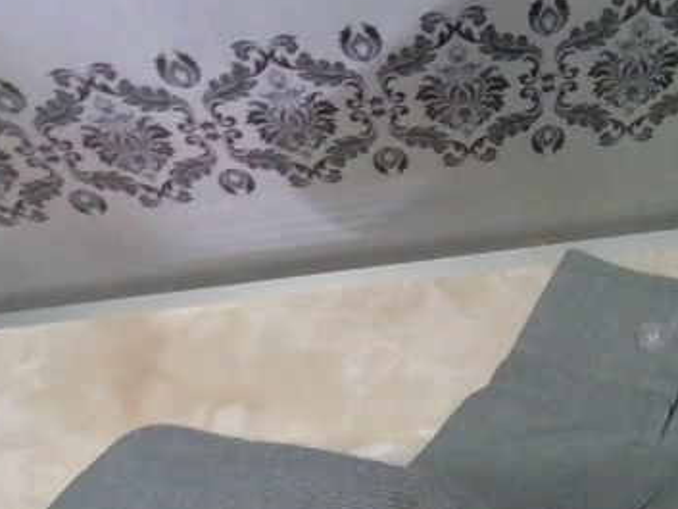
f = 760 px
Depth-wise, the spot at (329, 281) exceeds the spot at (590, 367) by 5.9 centimeters.
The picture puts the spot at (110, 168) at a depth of 29.2 centimeters.
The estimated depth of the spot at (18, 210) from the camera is 31.2 centimeters.
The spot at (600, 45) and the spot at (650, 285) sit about 9.1 centimeters from each other.
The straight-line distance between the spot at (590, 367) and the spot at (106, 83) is 19.0 centimeters.
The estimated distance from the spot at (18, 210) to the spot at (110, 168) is 4.8 centimeters.
